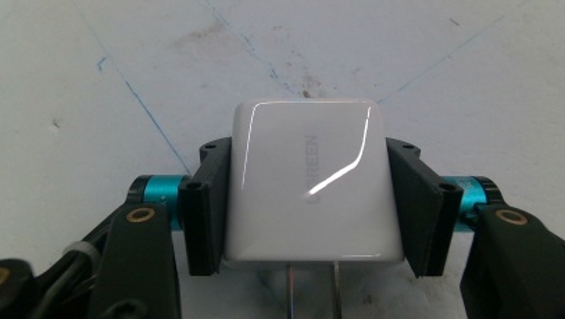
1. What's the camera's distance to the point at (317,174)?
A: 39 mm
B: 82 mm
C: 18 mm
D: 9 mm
B: 82 mm
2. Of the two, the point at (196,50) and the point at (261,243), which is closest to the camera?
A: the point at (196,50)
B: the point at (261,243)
B: the point at (261,243)
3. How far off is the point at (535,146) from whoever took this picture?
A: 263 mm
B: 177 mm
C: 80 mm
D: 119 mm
D: 119 mm
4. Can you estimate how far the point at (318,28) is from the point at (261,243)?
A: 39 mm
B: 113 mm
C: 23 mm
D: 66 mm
B: 113 mm
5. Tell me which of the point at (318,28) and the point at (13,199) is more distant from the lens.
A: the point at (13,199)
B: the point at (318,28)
B: the point at (318,28)
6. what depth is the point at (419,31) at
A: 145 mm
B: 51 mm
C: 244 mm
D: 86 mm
A: 145 mm
